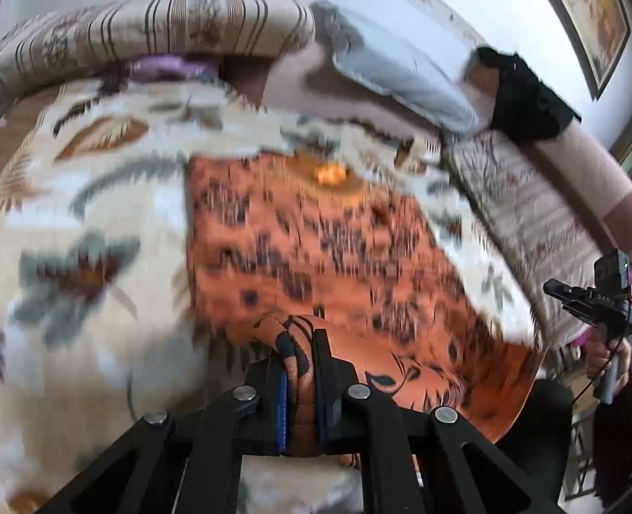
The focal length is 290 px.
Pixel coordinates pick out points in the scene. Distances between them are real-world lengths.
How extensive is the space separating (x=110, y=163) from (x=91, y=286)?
0.215 meters

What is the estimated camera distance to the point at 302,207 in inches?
15.98

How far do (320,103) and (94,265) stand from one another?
661 mm

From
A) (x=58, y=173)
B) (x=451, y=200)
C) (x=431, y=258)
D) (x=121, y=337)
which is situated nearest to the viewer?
(x=121, y=337)

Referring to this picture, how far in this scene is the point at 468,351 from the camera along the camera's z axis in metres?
0.391

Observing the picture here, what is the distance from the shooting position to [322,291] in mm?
324

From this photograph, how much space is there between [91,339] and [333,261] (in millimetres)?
291

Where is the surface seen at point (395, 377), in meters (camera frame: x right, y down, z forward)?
(0.044, 0.065, 0.141)

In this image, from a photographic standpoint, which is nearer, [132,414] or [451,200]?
[132,414]

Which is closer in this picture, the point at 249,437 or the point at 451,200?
the point at 249,437

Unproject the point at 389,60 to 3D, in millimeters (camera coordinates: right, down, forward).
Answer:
(197, -501, 586)

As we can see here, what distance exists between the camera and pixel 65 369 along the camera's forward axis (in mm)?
158

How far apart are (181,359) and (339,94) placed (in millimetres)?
727

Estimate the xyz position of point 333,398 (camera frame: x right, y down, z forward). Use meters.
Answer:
(0.006, 0.043, 0.079)

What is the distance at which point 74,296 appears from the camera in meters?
0.195

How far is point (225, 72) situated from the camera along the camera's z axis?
22.46 inches

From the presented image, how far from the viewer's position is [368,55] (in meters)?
0.562

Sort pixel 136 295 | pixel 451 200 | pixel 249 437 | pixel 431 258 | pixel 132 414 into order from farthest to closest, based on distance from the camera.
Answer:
pixel 451 200, pixel 431 258, pixel 136 295, pixel 132 414, pixel 249 437

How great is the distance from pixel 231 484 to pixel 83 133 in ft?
1.720

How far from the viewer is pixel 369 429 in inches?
2.49

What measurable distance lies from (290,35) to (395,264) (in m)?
0.487

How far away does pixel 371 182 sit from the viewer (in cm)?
57.5

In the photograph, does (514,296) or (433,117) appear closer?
(514,296)
